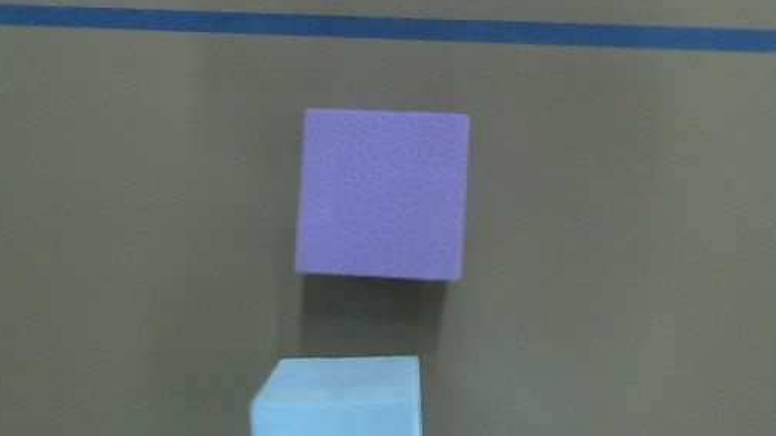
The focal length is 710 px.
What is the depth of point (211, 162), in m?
0.325
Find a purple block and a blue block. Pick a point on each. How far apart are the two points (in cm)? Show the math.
Purple block: at (384, 191), depth ~ 25.7 cm
Blue block: at (339, 430), depth ~ 25.5 cm
Offset in the image plane ~ 8.8 cm
Depth offset = 25.7 - 25.5 = 0.2 cm
Total distance = sqrt(offset in the image plane**2 + depth offset**2) = sqrt(8.8**2 + 0.2**2) = 8.8 cm
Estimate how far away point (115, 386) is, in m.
0.326
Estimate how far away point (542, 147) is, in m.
0.313
